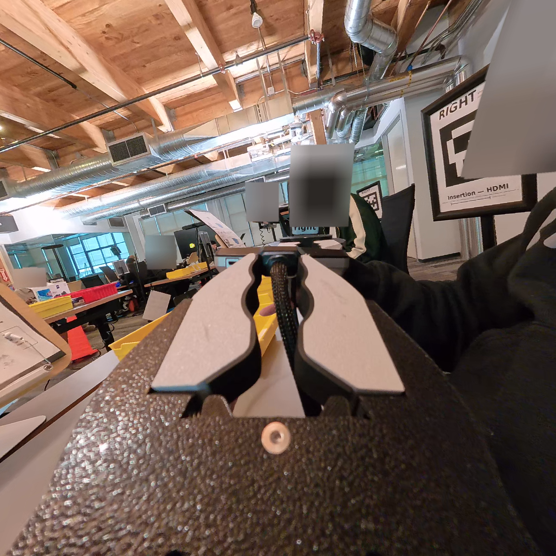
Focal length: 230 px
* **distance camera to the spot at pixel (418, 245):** 3802 millimetres.
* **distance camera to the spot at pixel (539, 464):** 154 millimetres.
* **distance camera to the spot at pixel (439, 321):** 335 millimetres.
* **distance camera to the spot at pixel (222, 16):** 2595 millimetres.
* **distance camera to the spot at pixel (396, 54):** 3208 millimetres.
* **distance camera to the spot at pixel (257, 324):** 595 millimetres.
